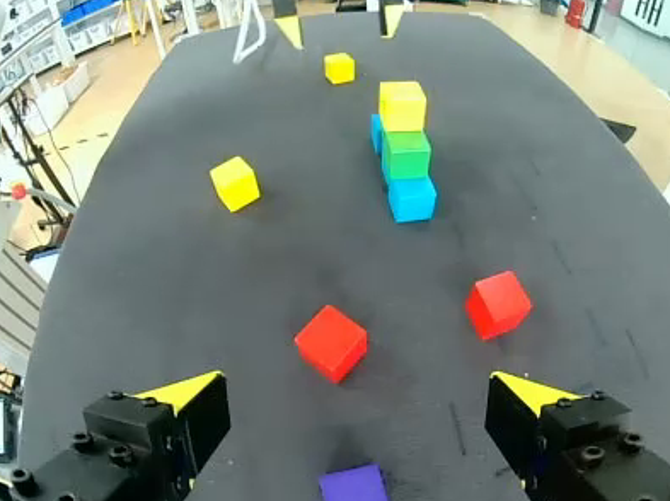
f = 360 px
Suppose the photo is turned upside down. Does the red cube at pixel (331, 341) end up nearer the top than the green cube at pixel (406, 149)? yes
To make the small purple cube at pixel (353, 493) as far from the camera as the green cube at pixel (406, 149), which way would the small purple cube at pixel (353, 493) need to move, away from the camera or toward the camera? away from the camera
When handing tools across in bottom-to-top image order, which of the red cube at pixel (331, 341) or the small purple cube at pixel (353, 493) passes over first? the small purple cube
Measuring distance in pixels from the image's bottom edge, which of the small purple cube at pixel (353, 493) or the small light-blue cube at pixel (411, 196) is closer? the small purple cube
